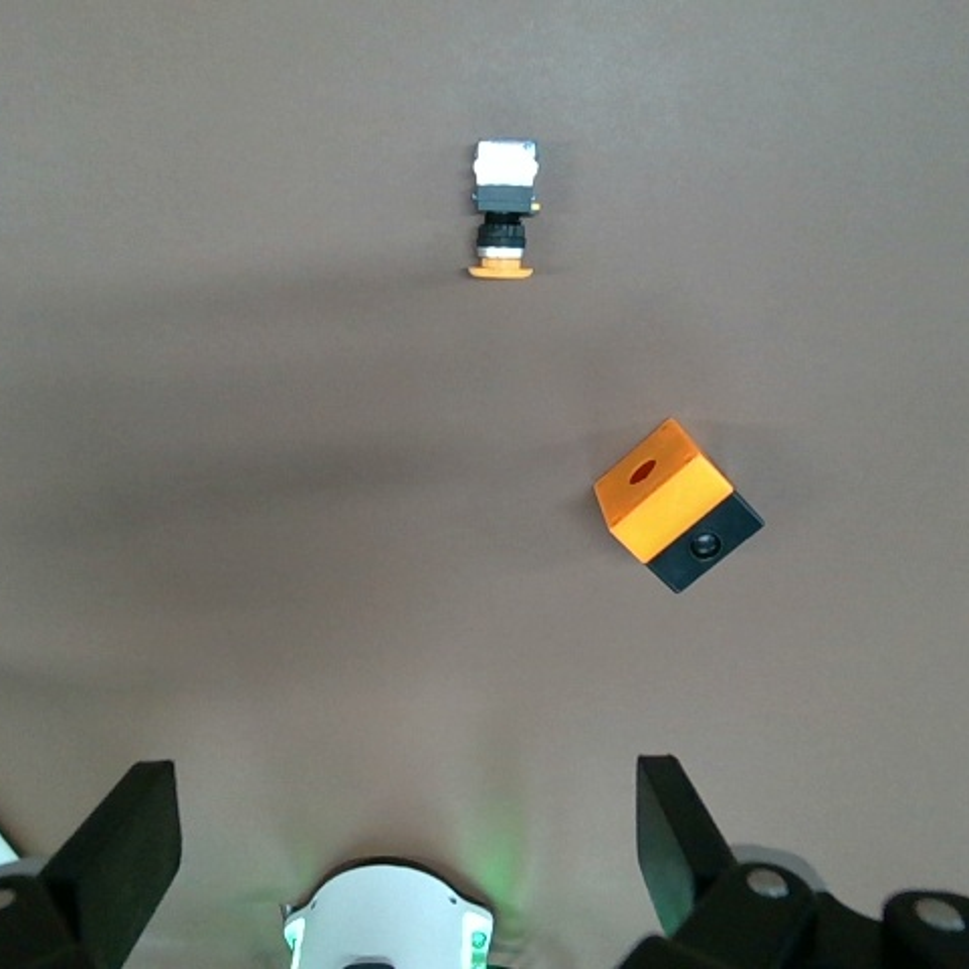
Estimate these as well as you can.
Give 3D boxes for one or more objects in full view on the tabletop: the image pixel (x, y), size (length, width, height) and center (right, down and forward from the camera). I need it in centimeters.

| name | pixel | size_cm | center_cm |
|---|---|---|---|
| orange and black block | [667, 503] | [7.1, 7.0, 7.6] | [12.0, 0.8, 51.1] |

